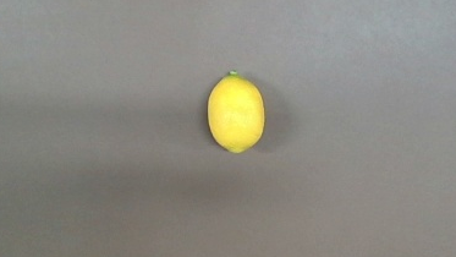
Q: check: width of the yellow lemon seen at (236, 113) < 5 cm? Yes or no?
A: no
